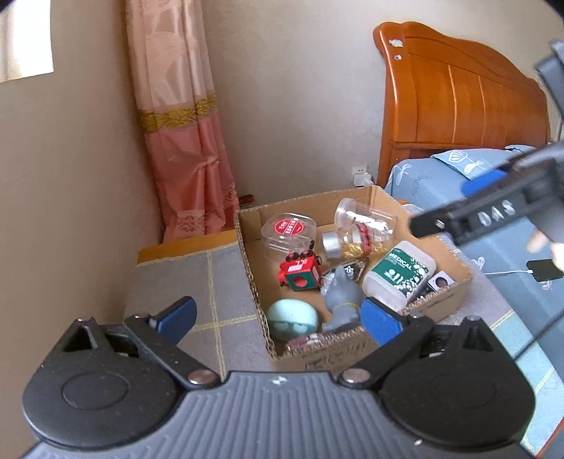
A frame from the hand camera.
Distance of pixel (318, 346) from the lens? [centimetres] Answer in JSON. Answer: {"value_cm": 20.2}
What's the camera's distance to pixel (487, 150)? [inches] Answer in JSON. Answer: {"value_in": 34.6}
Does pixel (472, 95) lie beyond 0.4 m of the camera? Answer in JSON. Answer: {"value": true}
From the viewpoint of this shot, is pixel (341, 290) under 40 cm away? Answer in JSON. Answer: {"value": true}
